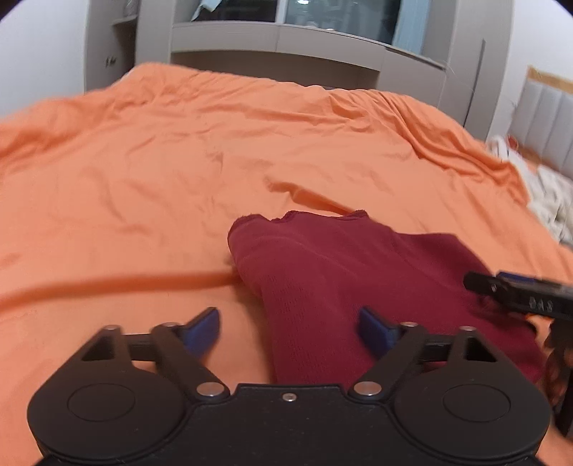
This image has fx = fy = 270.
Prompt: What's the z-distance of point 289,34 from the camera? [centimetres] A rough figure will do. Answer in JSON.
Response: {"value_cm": 125}

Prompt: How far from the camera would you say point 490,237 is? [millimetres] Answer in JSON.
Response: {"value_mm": 412}

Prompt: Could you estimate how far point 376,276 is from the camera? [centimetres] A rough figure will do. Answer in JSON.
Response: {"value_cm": 21}

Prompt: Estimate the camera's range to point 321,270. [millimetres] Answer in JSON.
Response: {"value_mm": 187}

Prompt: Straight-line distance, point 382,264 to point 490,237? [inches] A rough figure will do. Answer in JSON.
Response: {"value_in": 14}

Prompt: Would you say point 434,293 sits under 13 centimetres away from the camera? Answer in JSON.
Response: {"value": false}

